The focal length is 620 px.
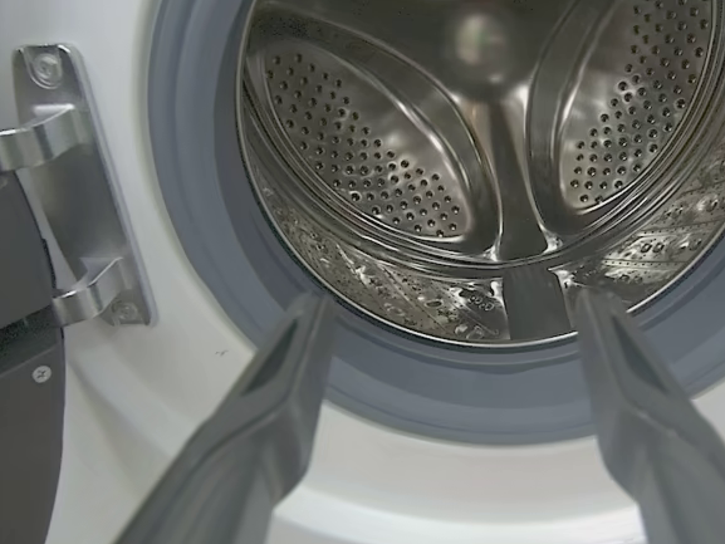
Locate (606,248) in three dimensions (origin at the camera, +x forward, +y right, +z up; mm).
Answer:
(692, 282, 28)

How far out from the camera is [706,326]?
1.084 ft

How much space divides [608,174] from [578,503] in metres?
0.417

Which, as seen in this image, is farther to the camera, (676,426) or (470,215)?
(470,215)

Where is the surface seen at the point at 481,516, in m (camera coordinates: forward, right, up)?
(0.407, 0.079, -0.164)

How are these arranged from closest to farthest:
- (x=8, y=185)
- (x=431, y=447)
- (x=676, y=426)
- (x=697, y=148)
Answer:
(x=676, y=426) < (x=8, y=185) < (x=431, y=447) < (x=697, y=148)

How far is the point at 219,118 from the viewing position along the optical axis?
0.304 m

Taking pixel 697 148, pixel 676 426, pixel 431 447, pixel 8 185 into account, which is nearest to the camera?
pixel 676 426

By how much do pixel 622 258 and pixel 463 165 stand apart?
8.16 inches

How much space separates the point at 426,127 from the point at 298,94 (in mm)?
143

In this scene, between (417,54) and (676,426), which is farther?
(417,54)

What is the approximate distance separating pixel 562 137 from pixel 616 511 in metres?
0.420

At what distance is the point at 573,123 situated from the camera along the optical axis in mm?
657

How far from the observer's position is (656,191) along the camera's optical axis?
659mm

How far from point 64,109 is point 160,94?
4.2 centimetres

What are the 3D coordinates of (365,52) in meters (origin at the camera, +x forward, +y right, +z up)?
(0.639, 0.003, 0.223)

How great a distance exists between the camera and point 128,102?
30.1 cm

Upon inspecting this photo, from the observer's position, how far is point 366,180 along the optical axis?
0.731 meters

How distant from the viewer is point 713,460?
0.066 metres

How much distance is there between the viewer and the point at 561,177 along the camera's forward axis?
692 millimetres

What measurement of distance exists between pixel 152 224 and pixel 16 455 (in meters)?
0.119

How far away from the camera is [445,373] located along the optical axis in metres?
0.403

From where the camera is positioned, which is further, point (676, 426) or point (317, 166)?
point (317, 166)
